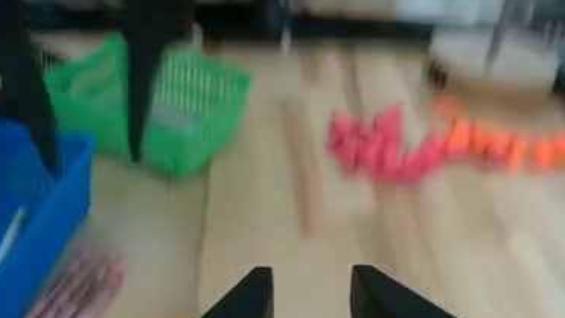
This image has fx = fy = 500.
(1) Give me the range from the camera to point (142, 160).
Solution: Point (142, 160) sits about 40.2 cm away.
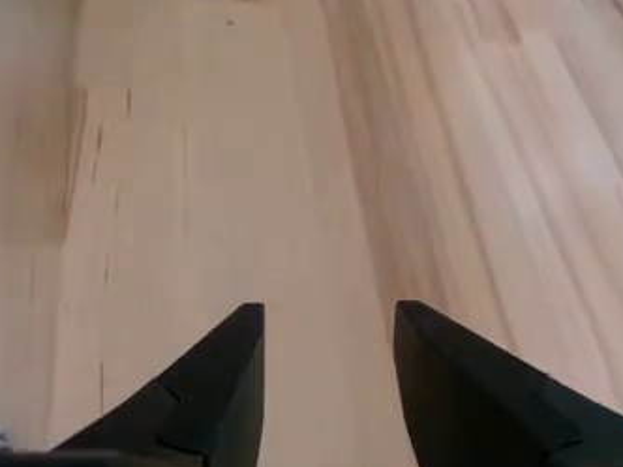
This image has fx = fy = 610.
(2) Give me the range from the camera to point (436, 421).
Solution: Point (436, 421) sits about 8.8 cm away.
